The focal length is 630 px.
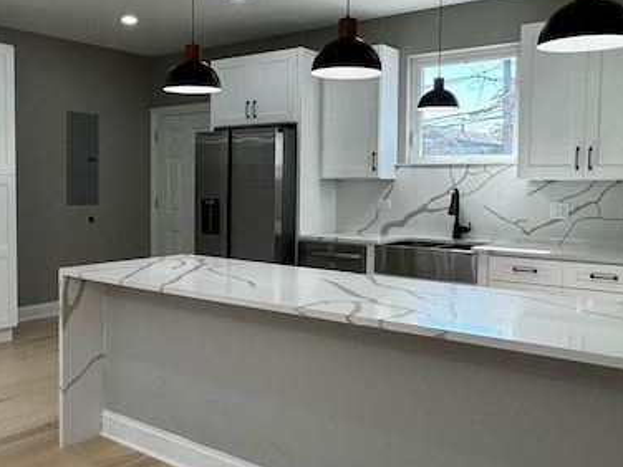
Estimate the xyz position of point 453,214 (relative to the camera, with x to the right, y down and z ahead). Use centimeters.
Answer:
(103, -14, 480)

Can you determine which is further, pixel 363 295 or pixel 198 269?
pixel 198 269

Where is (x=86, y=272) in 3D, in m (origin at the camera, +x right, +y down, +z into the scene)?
(-1.02, 0.18, 2.75)

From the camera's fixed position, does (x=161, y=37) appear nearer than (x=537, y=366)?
No

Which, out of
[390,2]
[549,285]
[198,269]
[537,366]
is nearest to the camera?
[537,366]

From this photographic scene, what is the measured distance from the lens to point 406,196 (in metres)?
5.07

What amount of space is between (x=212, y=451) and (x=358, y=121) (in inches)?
117

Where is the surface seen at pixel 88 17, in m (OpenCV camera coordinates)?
(-1.81, -1.76, 4.86)

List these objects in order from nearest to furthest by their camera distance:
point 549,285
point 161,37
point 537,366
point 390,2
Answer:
point 537,366, point 549,285, point 390,2, point 161,37

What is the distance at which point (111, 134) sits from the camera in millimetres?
6189

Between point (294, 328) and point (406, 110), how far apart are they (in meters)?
3.01

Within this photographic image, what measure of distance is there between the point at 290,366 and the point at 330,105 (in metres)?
3.01

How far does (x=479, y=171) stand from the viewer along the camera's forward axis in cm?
476

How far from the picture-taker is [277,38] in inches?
222

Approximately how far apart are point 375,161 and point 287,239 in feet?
2.95

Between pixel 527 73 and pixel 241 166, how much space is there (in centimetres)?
216

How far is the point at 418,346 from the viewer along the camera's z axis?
2.18 metres

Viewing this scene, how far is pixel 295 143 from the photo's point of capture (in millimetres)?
4920

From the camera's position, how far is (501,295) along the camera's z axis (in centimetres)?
240

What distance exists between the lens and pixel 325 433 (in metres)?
2.41

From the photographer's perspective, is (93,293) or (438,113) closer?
(93,293)

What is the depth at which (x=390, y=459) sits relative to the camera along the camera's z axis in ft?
7.44

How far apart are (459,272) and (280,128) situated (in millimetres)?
1737
